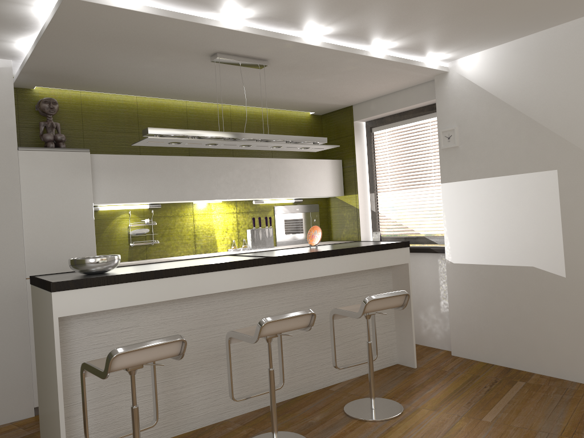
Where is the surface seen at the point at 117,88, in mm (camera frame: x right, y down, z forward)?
(-1569, -1175, 4540)

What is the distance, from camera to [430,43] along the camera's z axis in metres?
4.11

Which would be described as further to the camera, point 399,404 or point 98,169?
point 98,169

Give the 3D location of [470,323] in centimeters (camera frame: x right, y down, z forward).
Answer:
(164, 95, 464)

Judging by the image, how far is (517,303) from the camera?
426 cm

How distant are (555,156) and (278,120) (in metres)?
3.06

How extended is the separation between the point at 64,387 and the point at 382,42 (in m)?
3.33

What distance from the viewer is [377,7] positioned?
131 inches

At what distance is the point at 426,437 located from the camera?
313cm

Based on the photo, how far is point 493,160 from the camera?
437 centimetres

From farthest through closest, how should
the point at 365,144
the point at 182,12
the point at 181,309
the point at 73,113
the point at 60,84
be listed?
the point at 365,144
the point at 73,113
the point at 60,84
the point at 181,309
the point at 182,12

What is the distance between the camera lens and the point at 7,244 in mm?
3832

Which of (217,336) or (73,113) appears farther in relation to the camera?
(73,113)

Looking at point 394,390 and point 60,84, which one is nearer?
point 394,390

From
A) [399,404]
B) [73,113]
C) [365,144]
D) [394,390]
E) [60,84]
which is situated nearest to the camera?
[399,404]

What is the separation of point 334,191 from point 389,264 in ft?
5.93

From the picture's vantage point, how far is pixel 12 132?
3.88 metres

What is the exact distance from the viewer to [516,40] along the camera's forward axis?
415 cm

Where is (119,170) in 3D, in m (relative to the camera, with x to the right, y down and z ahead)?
(-1.53, -0.43, 4.49)

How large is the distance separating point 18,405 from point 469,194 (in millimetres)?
4102

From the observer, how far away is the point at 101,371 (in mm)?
2381

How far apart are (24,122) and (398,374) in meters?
3.88

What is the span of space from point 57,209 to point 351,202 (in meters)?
3.23
